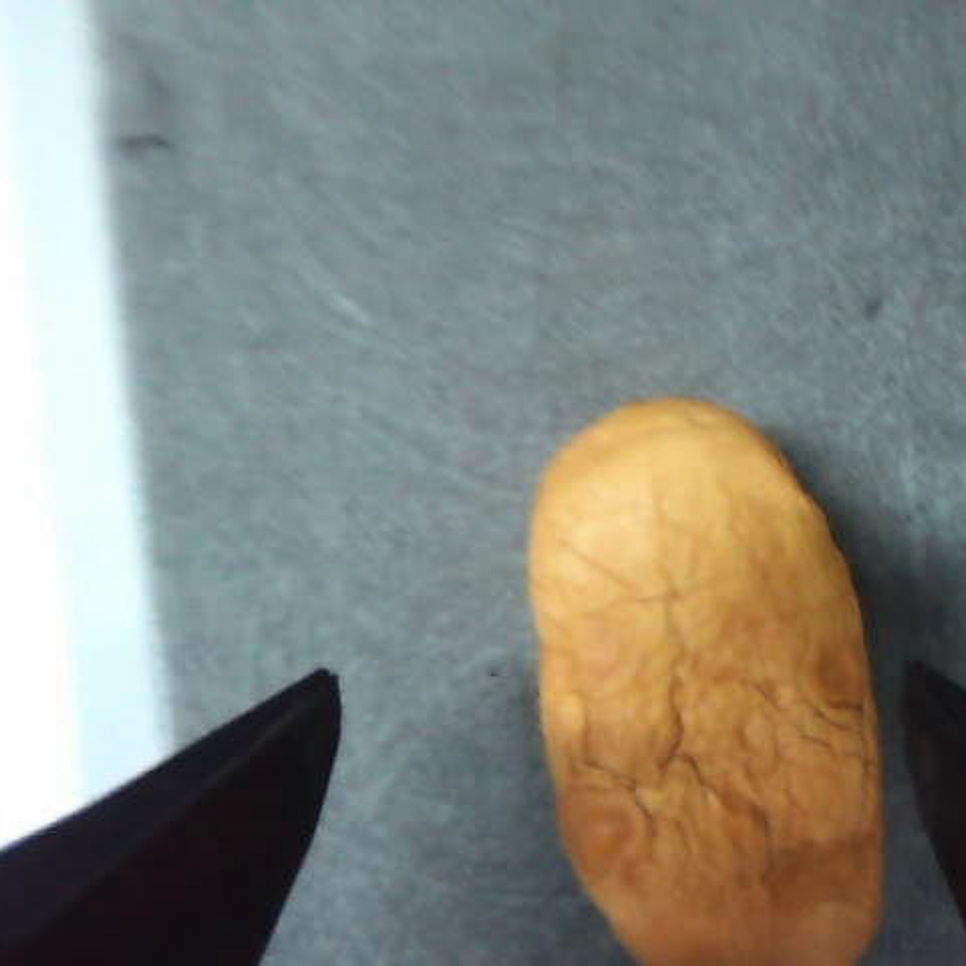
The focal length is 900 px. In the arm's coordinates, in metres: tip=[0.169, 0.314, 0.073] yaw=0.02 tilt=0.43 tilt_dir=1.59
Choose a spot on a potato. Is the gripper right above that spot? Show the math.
Potato: at (707, 705)
Going straight down, the gripper lands at: (626, 685)
Offset right in the picture ≈ 0.012 m
Offset up in the picture ≈ -0.002 m
Picture right, in the arm's axes = (cos(yaw), sin(yaw)) = (cos(0.02), sin(0.02)) = (1.000, 0.020)
Picture up, in the arm's axes = (-sin(yaw), cos(yaw)) = (-0.020, 1.000)
Move = offset right * picture right + offset up * picture up = 0.012 * (1.000, 0.020) + (-0.002) * (-0.020, 1.000) = (0.012, -0.002) m
Goal = tip + move = (0.169, 0.314) + (0.012, -0.002) = (0.181, 0.312) m
Distance to move = sqrt(0.012^2 + (-0.002)^2) = 0.012 m
Lined up (within 0.02 m)? 0.012 < 0.02, so yes
